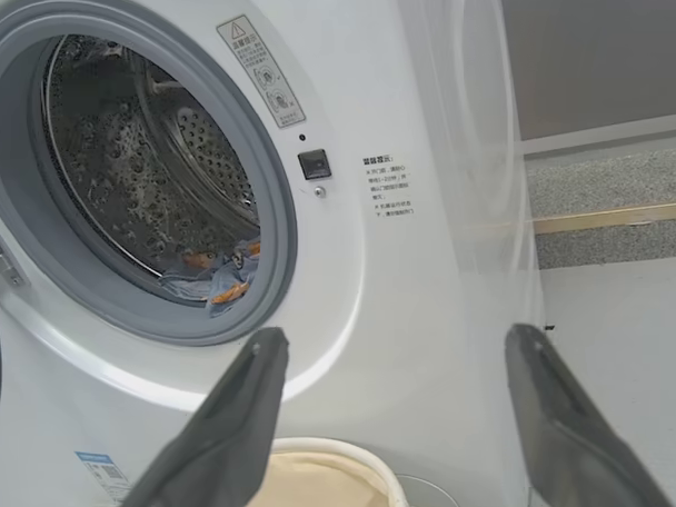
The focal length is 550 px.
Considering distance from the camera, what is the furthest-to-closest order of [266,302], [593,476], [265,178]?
[266,302]
[265,178]
[593,476]

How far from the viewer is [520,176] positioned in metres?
0.757

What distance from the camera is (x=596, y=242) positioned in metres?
1.031

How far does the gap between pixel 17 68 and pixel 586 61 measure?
1089mm

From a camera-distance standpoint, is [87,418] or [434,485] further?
[87,418]

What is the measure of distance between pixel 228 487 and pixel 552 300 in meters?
1.017

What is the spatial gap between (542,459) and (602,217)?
104.3cm

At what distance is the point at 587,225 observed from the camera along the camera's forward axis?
3.351ft

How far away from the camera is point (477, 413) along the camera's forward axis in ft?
1.607

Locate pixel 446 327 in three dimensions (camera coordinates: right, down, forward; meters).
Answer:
(0.090, 0.062, 0.453)

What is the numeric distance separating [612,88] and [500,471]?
0.993 meters

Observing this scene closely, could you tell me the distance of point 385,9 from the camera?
1.135 feet

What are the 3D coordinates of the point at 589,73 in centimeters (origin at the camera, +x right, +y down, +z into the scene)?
(56.2, -40.4, 118.0)

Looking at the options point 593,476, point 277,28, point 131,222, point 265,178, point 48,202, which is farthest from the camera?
point 131,222

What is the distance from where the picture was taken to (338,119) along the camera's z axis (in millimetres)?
394

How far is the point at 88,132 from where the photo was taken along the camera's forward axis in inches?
26.72

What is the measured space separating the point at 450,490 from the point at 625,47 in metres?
1.030

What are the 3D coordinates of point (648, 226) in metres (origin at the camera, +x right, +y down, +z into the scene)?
(0.587, -0.052, 0.984)

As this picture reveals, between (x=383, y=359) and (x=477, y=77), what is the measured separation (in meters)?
0.289

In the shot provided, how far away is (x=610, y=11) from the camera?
1.106m

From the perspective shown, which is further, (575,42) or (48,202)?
(575,42)

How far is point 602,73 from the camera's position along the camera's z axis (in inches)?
46.12

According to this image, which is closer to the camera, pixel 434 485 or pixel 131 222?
pixel 434 485
